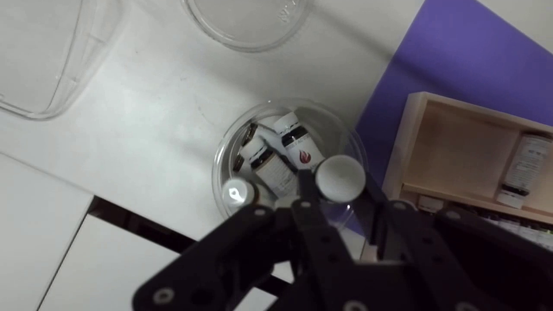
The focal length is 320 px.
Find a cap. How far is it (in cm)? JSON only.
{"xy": [340, 177], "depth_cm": 15.6}
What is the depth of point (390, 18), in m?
0.304
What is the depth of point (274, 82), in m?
0.299
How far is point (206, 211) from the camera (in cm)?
30.8
